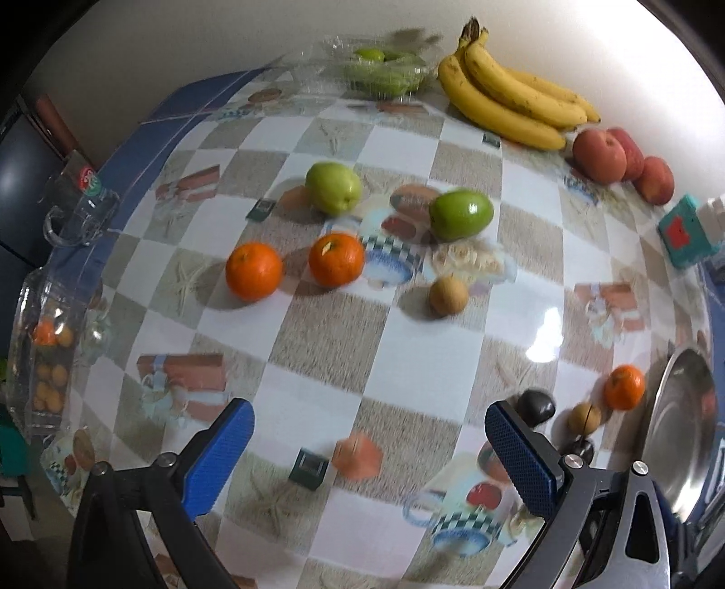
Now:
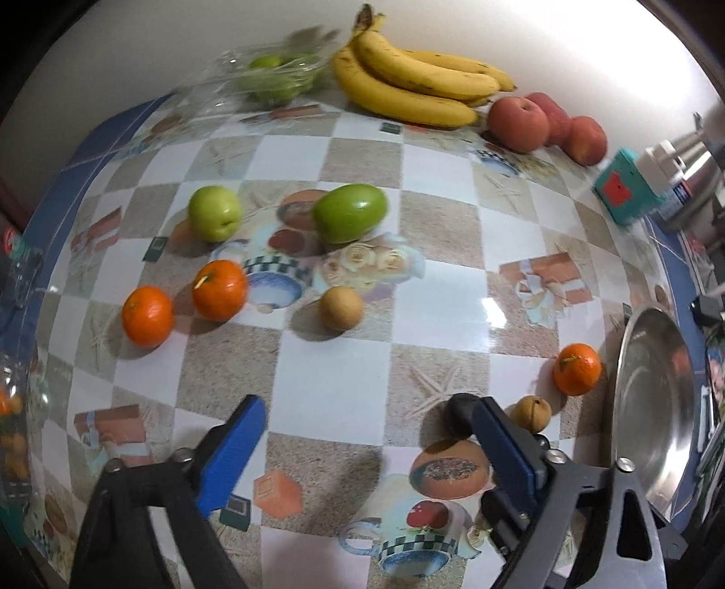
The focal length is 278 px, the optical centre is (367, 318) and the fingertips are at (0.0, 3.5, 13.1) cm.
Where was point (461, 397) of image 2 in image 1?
[534, 391]
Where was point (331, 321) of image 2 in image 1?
[441, 305]
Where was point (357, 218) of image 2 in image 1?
[468, 220]
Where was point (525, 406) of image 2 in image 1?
[581, 410]
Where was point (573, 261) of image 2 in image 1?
[633, 292]
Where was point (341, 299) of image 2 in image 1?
[453, 287]
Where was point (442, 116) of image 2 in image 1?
[537, 138]
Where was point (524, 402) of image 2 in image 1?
[580, 407]
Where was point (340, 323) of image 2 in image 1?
[449, 308]
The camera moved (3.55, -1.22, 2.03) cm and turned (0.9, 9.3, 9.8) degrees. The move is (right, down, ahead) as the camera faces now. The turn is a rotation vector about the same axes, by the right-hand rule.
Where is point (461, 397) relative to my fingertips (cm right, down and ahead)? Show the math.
Same point in image 1: (534, 391)
Lens distortion: noticeable, but triangulation still works here
With the camera's turn undone = (534, 391) rotated by (-0.9, -9.3, -9.8) degrees = (487, 366)
Shift in y = 366 - 397 = -31 px
Pixels from centre = 366 - 318 = 48 px
Depth = (focal length * move down - pixels from centre * move ahead) / shift = (278 * (-1.22) - 48 * 2.03) / (-31) = (-339.16 - 97.44) / (-31) = -436.6 / (-31) = 14.1 cm
Right of the camera ≈ 5.2 cm
Down from the camera ≈ 4.3 cm
Offset = (right, down, depth) - fingertips = (5.2, 4.3, 14.1) - (0.0, 3.5, 13.1) = (5.2, 0.8, 1.0) cm
Between the fingers? no
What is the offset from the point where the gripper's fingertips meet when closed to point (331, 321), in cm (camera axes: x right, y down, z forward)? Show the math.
Same point in image 1: (441, 305)
Lens distortion: small
With the camera's turn undone = (441, 305) rotated by (-0.9, -9.3, -9.8) degrees = (392, 301)
Shift in x = 392 - 331 = 61 px
Pixels from centre = 392 - 367 = 25 px
Depth = (focal length * move right - pixels from centre * move ahead) / shift = (278 * 3.55 - 25 * 2.03) / 61 = (986.9 - 50.75) / 61 = 936.15 / 61 = 15.3 cm
Right of the camera = (x - centre x) * depth / focal length = (331 - 367) * 15.3 / 278 = -2.0 cm
Down from the camera = (y - centre y) * depth / focal length = (321 - 318) * 15.3 / 278 = 0.2 cm
Offset = (right, down, depth) - fingertips = (-2.0, 0.2, 15.3) - (0.0, 3.5, 13.1) = (-2.0, -3.3, 2.2) cm
Between the fingers? no
